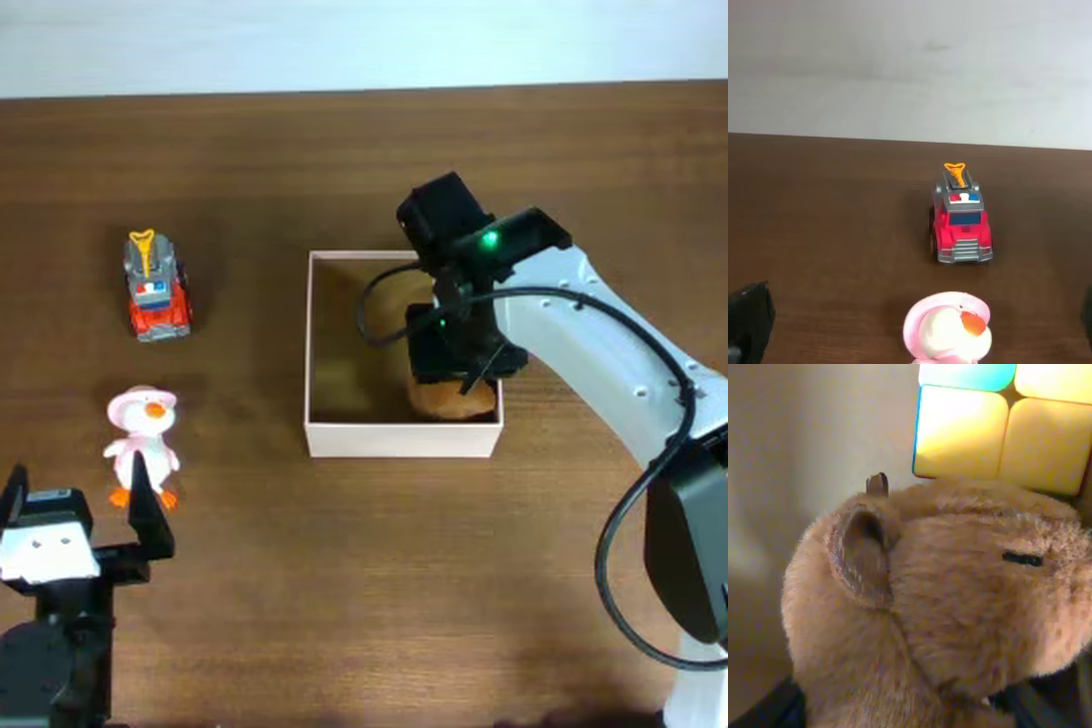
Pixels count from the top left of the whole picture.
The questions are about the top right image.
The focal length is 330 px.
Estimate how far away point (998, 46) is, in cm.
53.8
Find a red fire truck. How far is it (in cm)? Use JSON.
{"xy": [959, 223], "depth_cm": 33.4}
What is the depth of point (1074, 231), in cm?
39.8
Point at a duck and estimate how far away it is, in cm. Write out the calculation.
Pixel: (948, 329)
Edge pixels: (903, 327), (989, 327)
Size in pixels = 989 - 903 = 86 px
Actual size ≈ 6.4 cm
Depth = focal length · actual size / size in pixels = 330 · 6.4 / 86 = 24.6 cm
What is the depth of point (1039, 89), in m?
0.567
